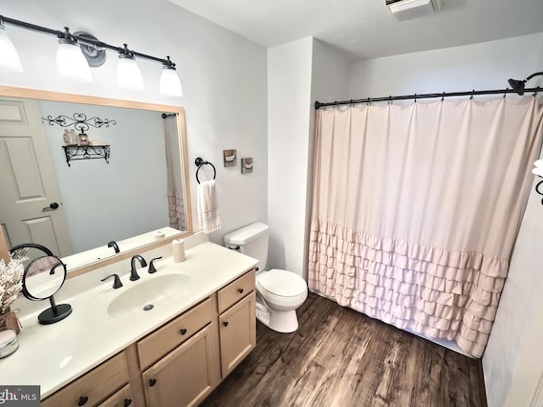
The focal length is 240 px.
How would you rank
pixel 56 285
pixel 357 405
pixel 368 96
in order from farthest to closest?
pixel 368 96
pixel 357 405
pixel 56 285

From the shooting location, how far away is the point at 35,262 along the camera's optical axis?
111cm

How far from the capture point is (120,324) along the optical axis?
1086mm

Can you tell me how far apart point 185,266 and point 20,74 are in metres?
1.21

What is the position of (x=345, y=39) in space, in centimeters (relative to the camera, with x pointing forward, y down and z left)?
(193, -135, -62)

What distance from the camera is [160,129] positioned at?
1565 mm

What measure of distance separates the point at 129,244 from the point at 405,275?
206cm

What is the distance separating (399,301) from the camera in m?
1.98

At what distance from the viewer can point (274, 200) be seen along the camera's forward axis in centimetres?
247

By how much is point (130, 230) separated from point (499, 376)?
236 cm

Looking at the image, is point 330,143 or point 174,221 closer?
point 174,221

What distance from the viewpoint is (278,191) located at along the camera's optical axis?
2.42 meters

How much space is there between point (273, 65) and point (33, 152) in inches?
71.7

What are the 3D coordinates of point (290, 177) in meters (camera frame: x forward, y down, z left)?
(2.30, -0.26, -0.19)

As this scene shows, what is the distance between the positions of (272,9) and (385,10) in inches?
28.2

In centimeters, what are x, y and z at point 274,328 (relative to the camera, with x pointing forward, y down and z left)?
(206, 109, -4)

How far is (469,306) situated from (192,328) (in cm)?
192

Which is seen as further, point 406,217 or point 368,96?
point 368,96

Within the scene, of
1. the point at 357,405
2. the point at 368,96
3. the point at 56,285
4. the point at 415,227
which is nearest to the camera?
the point at 56,285

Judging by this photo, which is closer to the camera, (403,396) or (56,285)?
(56,285)

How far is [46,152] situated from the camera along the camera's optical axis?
1165 millimetres

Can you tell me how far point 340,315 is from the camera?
224 cm

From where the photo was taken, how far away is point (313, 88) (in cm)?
202
